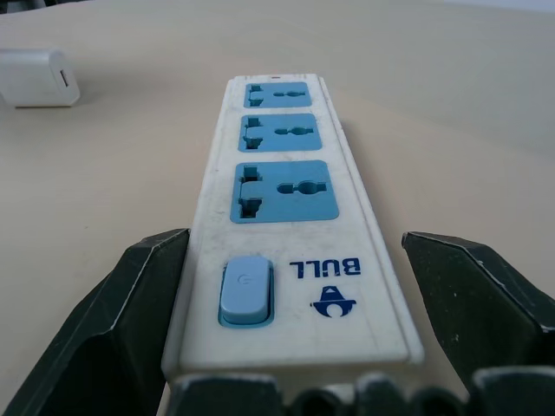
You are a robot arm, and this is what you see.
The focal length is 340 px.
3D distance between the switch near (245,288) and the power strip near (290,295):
1 cm.
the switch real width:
1 cm.
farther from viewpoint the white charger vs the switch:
The white charger.
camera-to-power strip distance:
8 cm.
